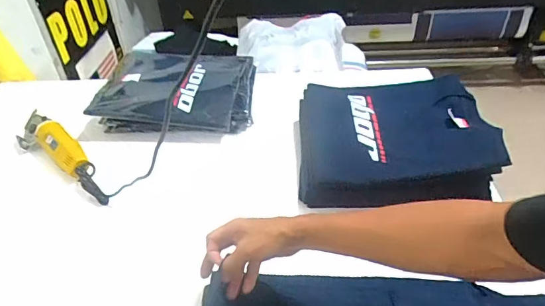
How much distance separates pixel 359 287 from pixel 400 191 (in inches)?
7.82

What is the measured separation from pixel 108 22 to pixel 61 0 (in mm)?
435

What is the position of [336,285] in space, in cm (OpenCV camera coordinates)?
(9.7, 20.4, 63.6)

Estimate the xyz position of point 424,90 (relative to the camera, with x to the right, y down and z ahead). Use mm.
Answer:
(327, -135, 891)

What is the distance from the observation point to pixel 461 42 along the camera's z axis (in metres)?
2.473

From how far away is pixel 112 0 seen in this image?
2209mm

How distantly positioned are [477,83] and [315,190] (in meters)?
2.177

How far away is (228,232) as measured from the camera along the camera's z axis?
581 mm

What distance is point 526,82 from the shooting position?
2.506m

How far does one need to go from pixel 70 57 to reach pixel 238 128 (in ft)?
4.228

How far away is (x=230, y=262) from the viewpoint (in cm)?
55.2

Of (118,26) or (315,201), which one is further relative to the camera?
(118,26)

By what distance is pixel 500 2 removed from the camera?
207.2cm

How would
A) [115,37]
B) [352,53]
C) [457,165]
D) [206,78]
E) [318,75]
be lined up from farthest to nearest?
[115,37]
[352,53]
[318,75]
[206,78]
[457,165]

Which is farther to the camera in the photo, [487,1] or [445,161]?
[487,1]

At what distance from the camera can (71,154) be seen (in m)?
0.835

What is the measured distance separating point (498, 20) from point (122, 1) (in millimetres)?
2071

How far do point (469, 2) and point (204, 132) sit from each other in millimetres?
1746

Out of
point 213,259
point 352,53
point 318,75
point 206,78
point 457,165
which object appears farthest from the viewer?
point 352,53

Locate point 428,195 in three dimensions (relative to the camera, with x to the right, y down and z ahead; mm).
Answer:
(278, 77, 743)

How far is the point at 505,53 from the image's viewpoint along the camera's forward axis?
7.826 ft

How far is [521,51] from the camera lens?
7.703ft

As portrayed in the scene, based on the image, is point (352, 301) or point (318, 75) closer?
point (352, 301)
